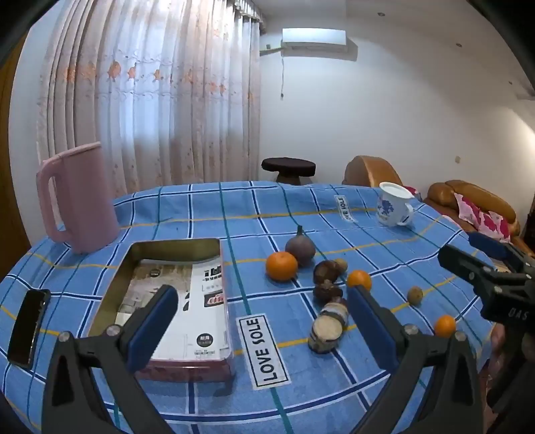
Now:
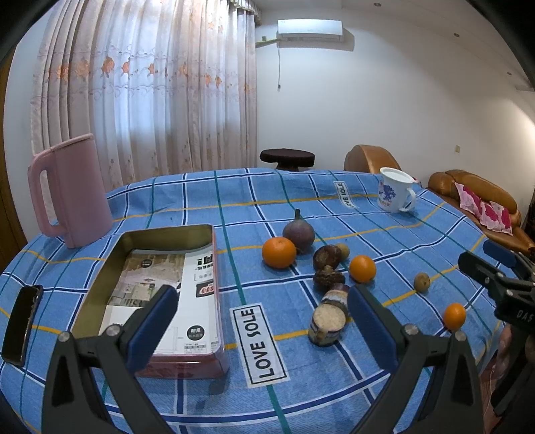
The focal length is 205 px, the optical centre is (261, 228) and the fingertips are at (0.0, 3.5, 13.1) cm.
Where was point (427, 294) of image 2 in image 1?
[420, 307]
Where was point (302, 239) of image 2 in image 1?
[303, 254]
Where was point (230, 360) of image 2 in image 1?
[237, 365]
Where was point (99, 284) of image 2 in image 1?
[110, 292]
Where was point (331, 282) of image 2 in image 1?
[329, 295]
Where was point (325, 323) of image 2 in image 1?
[323, 333]
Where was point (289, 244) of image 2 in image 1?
[291, 258]
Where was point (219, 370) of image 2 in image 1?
[228, 374]
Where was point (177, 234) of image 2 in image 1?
[184, 246]
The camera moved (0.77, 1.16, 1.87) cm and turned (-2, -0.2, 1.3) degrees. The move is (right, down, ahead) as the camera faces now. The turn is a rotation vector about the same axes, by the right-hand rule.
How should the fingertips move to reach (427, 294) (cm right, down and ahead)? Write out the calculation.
Same point in image 1: (420, 307)
Lens distortion: too large to triangulate
Depth ~ 21.1 cm
Right of the camera ~ 23.9 cm
Down from the camera ~ 9.6 cm
Offset = (right, down, depth) - fingertips = (23.9, 9.6, 21.1) - (0.0, 3.5, 13.1) = (23.9, 6.1, 8.0) cm
Is that point where the fingertips would close? no
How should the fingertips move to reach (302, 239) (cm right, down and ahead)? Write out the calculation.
Same point in image 1: (303, 254)
Lens distortion: small
With the camera's turn undone = (303, 254) rotated by (2, 0.2, -1.3) degrees = (304, 246)
Disparity in y = 246 - 239 = 7 px, too small to triangulate
Depth ~ 29.1 cm
Right of the camera ~ 5.9 cm
Down from the camera ~ 1.7 cm
Offset = (right, down, depth) - fingertips = (5.9, 1.7, 29.1) - (0.0, 3.5, 13.1) = (5.9, -1.8, 16.0) cm
Is that point where the fingertips would close? no
